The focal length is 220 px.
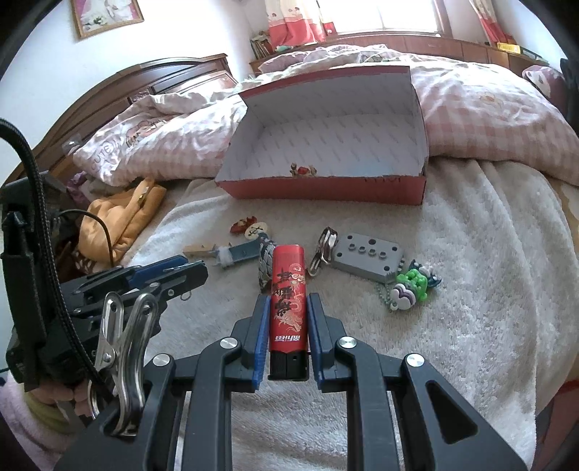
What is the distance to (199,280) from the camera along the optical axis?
169mm

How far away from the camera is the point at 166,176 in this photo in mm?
490

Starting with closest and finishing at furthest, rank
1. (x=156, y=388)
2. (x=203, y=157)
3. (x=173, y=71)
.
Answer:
(x=156, y=388) < (x=203, y=157) < (x=173, y=71)

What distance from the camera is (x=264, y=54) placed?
189.6 centimetres

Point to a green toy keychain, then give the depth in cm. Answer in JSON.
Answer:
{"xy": [412, 286], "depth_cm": 14.4}

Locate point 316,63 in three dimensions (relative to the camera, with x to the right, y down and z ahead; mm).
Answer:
(76, -518, 483)

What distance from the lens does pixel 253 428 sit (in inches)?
4.66

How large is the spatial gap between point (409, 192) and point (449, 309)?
0.127 metres

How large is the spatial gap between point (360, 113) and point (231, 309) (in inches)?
13.19

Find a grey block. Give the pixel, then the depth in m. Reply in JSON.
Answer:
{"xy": [365, 261], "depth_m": 0.185}

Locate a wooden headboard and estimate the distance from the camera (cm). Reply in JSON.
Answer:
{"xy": [144, 83], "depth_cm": 92.8}

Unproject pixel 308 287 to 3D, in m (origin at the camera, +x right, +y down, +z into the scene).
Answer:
(0.016, 0.039, 0.194)

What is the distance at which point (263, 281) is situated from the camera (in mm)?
192

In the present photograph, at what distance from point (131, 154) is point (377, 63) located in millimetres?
743

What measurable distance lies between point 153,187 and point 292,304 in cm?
50.1

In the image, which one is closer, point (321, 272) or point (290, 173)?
point (321, 272)

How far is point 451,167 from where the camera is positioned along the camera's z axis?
23.5 cm

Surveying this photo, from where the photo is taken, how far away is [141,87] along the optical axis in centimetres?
91.5

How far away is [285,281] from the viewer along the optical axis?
0.409 feet

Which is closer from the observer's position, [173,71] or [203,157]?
[203,157]

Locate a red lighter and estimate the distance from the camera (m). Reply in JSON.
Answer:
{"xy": [287, 300], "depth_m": 0.116}
